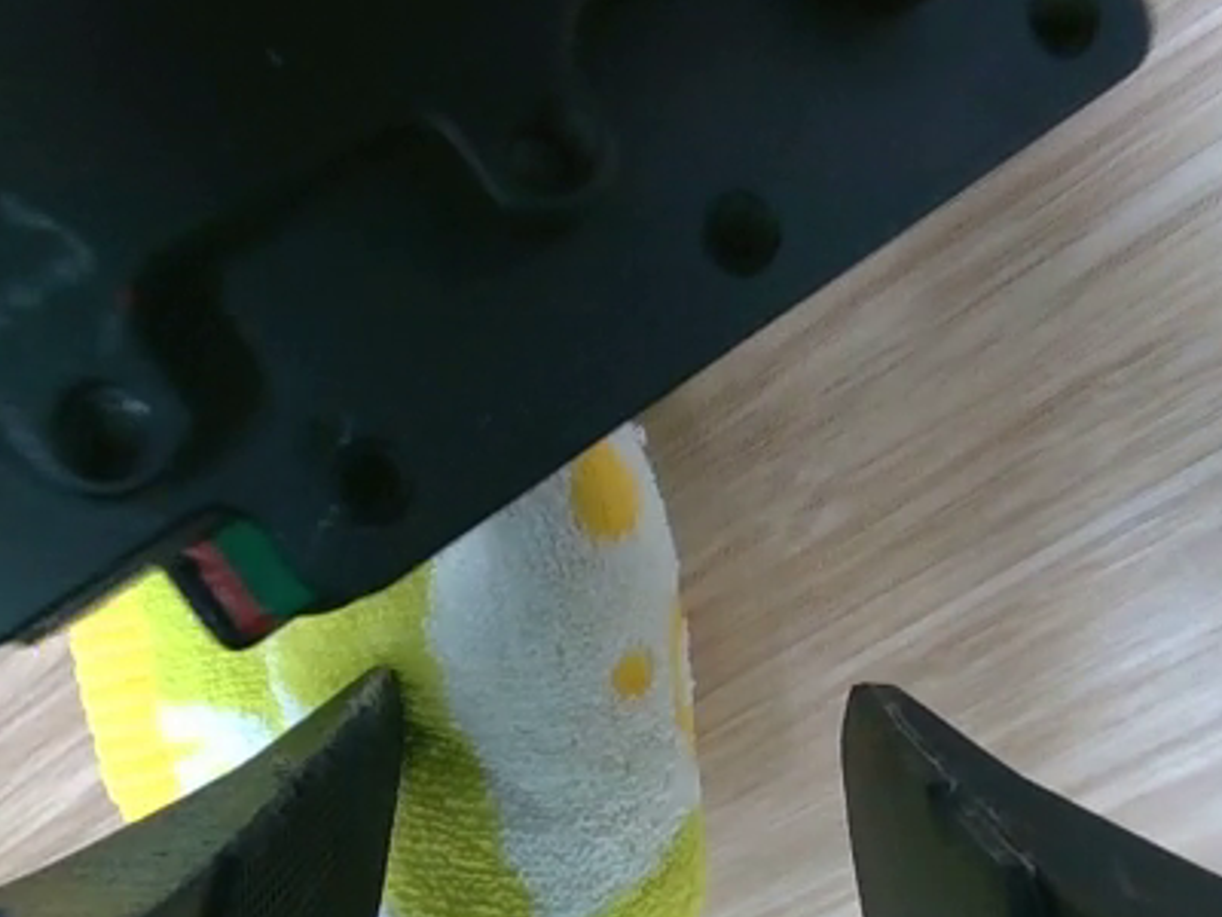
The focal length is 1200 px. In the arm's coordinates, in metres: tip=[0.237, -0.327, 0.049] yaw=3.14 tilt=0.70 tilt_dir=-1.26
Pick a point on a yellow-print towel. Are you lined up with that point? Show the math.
Yellow-print towel: pixel (545, 866)
Spot straight below the gripper: (632, 713)
Offset right in the picture ≈ -0.010 m
Offset up in the picture ≈ -0.019 m
Picture right, in the arm's axes = (cos(yaw), sin(yaw)) = (cos(3.14), sin(3.14)) = (-1.000, 0.002)
Picture up, in the arm's axes = (-sin(yaw), cos(yaw)) = (-0.002, -1.000)
Move = offset right · picture right + offset up · picture up = -0.010 · (-1.000, 0.002) + (-0.019) · (-0.002, -1.000) = (0.010, 0.019) m
New position = tip + move = (0.237, -0.327) + (0.010, 0.019) = (0.247, -0.308) m
Length of the move = √(0.010² + 0.019²) = 0.021 m
Lined up (within 0.02 m)? 0.021 ≥ 0.02, so no
